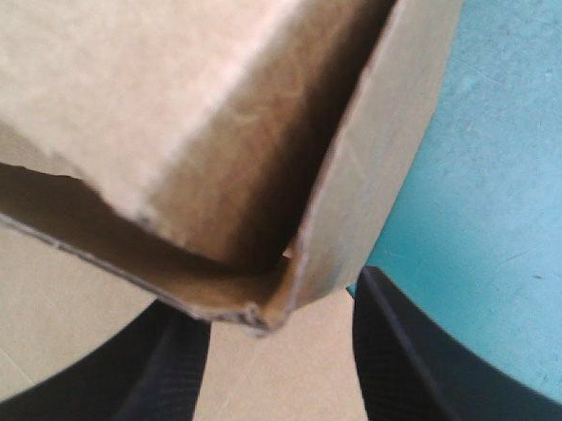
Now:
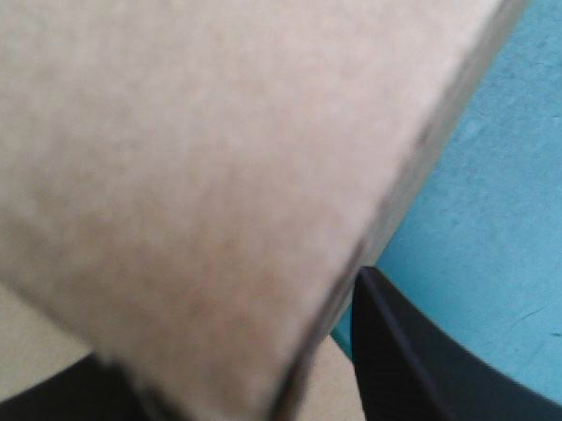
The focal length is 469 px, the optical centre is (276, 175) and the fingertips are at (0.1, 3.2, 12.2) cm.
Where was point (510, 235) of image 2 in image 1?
[498, 183]
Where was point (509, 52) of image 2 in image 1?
[506, 9]
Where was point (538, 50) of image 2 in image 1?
[534, 7]
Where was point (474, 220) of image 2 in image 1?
[464, 170]
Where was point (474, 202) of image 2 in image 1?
[466, 153]
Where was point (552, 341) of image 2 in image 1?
[533, 282]
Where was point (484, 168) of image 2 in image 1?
[476, 121]
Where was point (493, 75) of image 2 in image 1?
[490, 32]
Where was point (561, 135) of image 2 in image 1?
[552, 90]
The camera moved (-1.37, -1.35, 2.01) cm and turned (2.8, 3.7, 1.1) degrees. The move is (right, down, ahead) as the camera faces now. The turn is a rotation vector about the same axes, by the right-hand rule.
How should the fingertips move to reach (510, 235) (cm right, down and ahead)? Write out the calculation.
In image 1: (498, 183)
Lens distortion: small
With the camera's turn undone = (498, 183) rotated by (-2.8, -3.7, -1.1) degrees = (463, 202)
Parallax in x = 463 - 510 = -47 px
Pixels from centre = 463 - 276 = 187 px
Depth = (focal length * move right - pixels from centre * move ahead) / parallax = (469 * (-1.37) - 187 * 2.01) / (-47) = (-642.53 - 375.87) / (-47) = -1018.4 / (-47) = 21.7 cm
Right of the camera = (x - centre x) * depth / focal length = (510 - 276) * 21.7 / 469 = 10.8 cm
Down from the camera = (y - centre y) * depth / focal length = (235 - 175) * 21.7 / 469 = 2.8 cm
From the fingertips = (right, down, depth) - fingertips = (10.8, 2.8, 21.7) - (0.1, 3.2, 12.2) = (10.7, -0.4, 9.5) cm
Between the fingers? no
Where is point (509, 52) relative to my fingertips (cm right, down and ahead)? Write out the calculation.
In image 1: (506, 9)
Lens distortion: small
With the camera's turn undone = (506, 9) rotated by (-2.8, -3.7, -1.1) degrees = (463, 35)
Parallax in x = 463 - 509 = -46 px
Pixels from centre = 463 - 276 = 187 px
Depth = (focal length * move right - pixels from centre * move ahead) / parallax = (469 * (-1.37) - 187 * 2.01) / (-46) = (-642.53 - 375.87) / (-46) = -1018.4 / (-46) = 22.1 cm
Right of the camera = (x - centre x) * depth / focal length = (509 - 276) * 22.1 / 469 = 11.0 cm
Down from the camera = (y - centre y) * depth / focal length = (52 - 175) * 22.1 / 469 = -5.8 cm
From the fingertips = (right, down, depth) - fingertips = (11.0, -5.8, 22.1) - (0.1, 3.2, 12.2) = (10.9, -9.0, 9.9) cm
Between the fingers? no
